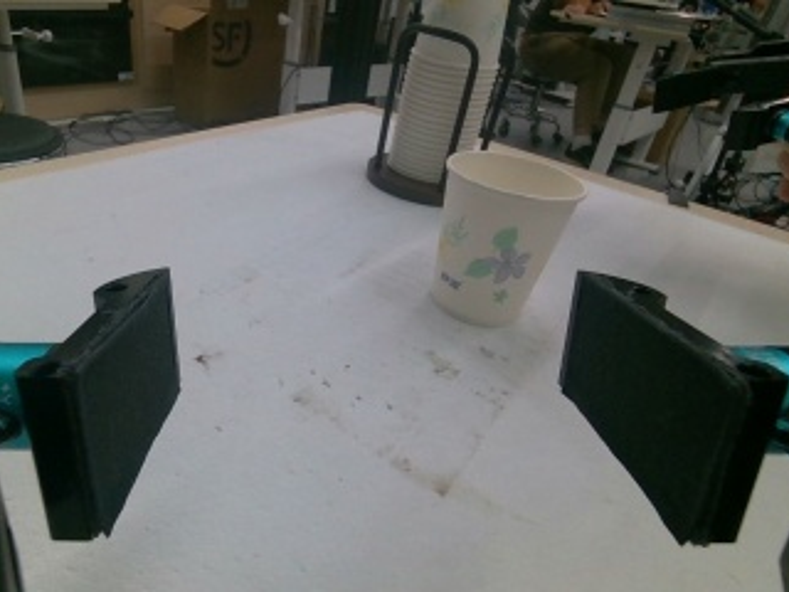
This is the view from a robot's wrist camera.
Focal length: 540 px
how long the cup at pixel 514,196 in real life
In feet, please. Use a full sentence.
Based on the photo, the length of the cup at pixel 514,196 is estimated at 0.3 feet.
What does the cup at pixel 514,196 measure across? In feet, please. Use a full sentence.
The estimated width of the cup at pixel 514,196 is 0.2 feet.
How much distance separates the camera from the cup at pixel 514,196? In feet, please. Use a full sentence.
The cup at pixel 514,196 appears at a camera distance of 0.8 feet.
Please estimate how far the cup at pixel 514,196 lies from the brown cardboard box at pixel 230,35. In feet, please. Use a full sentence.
A straight line from the cup at pixel 514,196 to the brown cardboard box at pixel 230,35 would be 8.3 feet long.
